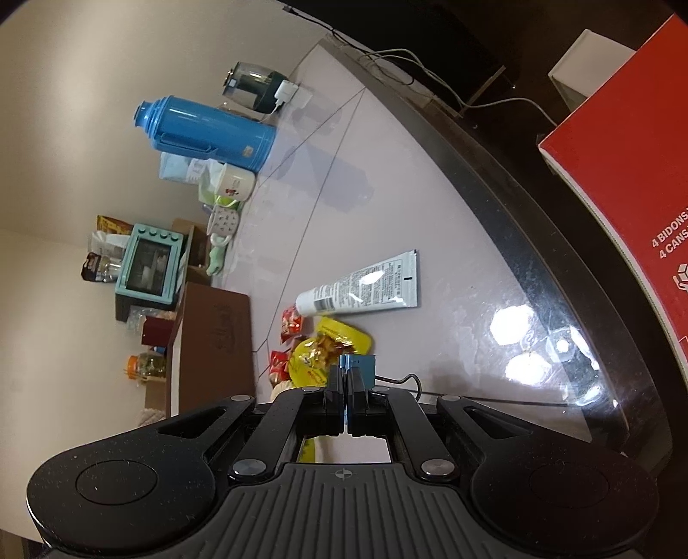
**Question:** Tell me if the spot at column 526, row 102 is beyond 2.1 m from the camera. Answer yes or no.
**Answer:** No.

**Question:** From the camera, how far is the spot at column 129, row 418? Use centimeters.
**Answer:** 116.5 cm from the camera.

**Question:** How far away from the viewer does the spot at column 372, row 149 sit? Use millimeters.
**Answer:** I'd estimate 343 mm.

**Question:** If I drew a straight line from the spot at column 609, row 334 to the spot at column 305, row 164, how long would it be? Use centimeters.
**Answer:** Approximately 48.2 cm.

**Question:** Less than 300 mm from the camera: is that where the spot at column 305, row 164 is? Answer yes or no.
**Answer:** No.

